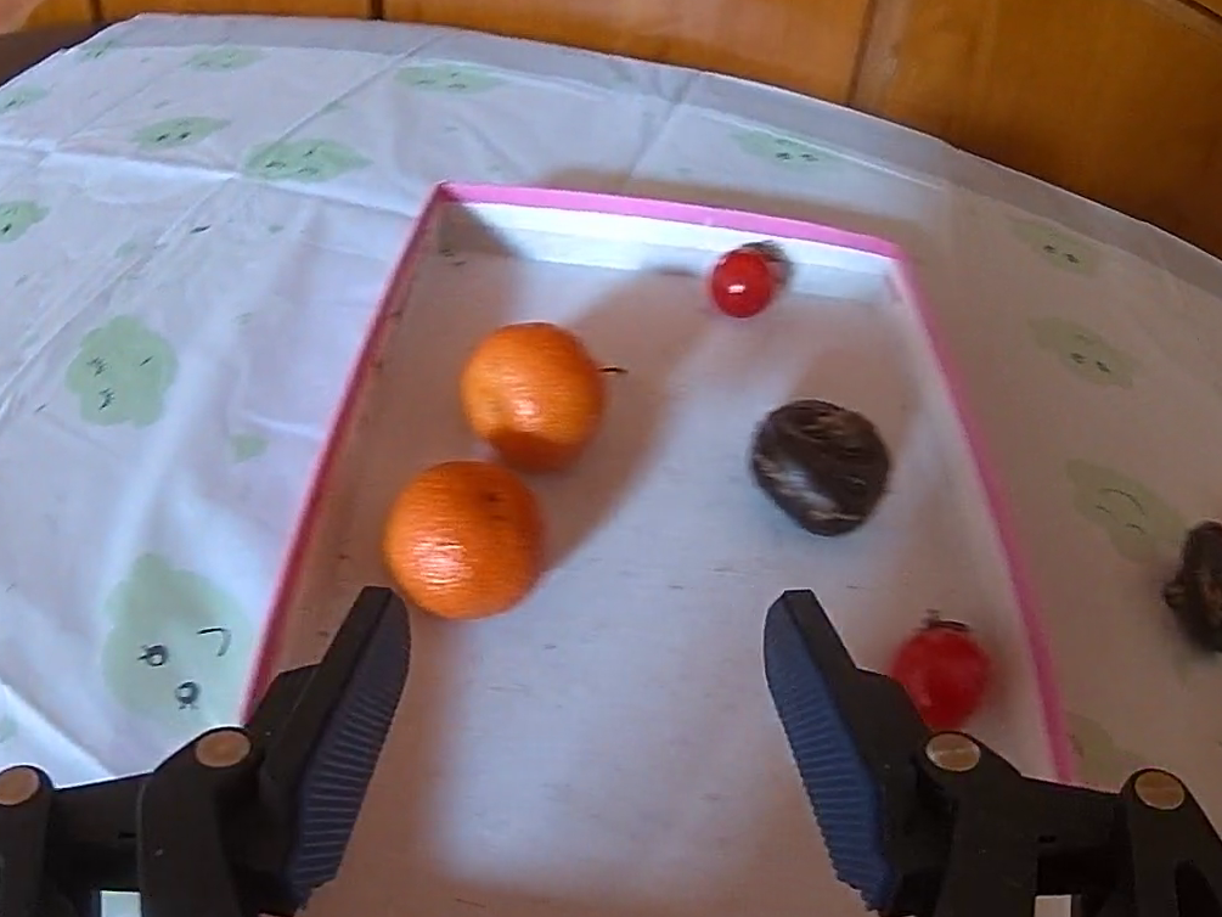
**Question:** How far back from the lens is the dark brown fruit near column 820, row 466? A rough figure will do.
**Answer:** About 20 centimeters from the camera.

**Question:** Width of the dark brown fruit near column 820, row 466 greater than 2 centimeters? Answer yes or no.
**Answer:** yes

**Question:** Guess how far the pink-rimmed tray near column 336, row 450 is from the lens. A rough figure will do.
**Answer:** Approximately 19 centimeters.

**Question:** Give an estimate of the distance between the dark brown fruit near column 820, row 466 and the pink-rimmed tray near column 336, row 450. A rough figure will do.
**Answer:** approx 13 centimeters

